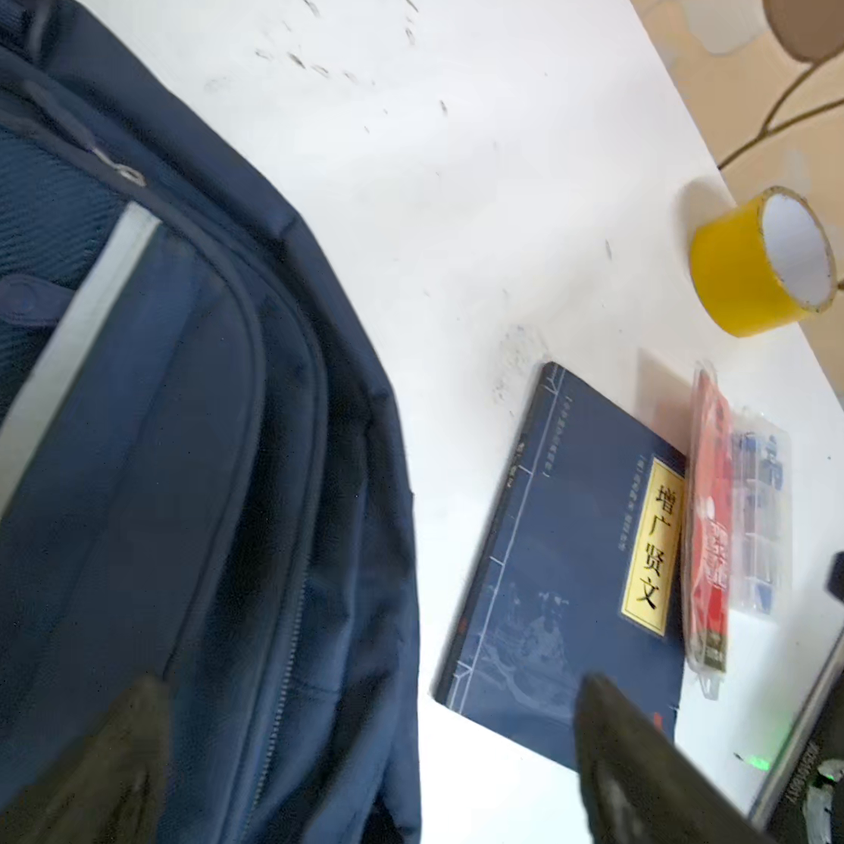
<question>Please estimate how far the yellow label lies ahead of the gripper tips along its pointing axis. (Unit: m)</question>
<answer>Approximately 0.186 m.</answer>
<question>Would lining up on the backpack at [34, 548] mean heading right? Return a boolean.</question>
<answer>False</answer>
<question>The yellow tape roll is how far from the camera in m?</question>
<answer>Approximately 0.336 m.</answer>
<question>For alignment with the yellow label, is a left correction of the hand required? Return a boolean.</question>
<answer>False</answer>
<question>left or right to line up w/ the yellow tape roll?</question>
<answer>Right.</answer>
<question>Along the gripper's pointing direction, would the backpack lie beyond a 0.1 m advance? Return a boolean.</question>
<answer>False</answer>
